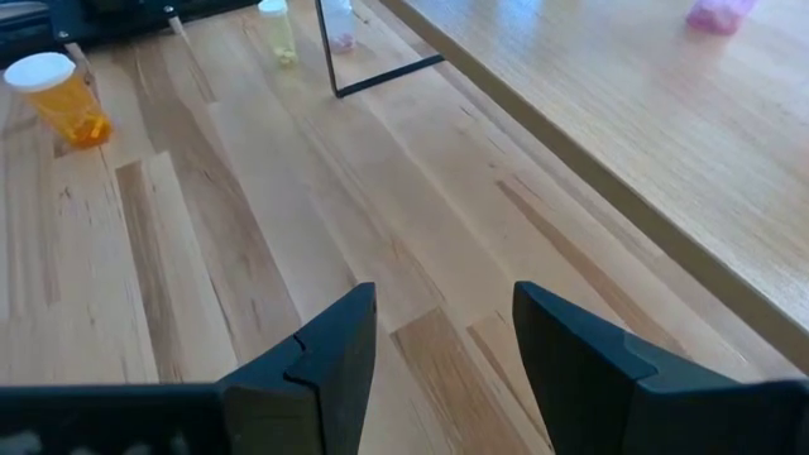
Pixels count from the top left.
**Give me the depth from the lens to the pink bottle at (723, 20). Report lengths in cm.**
approximately 18.6cm

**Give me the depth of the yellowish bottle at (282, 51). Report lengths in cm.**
approximately 42.3cm

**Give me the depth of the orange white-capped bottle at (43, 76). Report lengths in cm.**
approximately 31.6cm

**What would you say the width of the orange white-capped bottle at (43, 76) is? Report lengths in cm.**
approximately 4.6cm

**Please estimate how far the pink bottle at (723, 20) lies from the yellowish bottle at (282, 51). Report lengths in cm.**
approximately 37.5cm

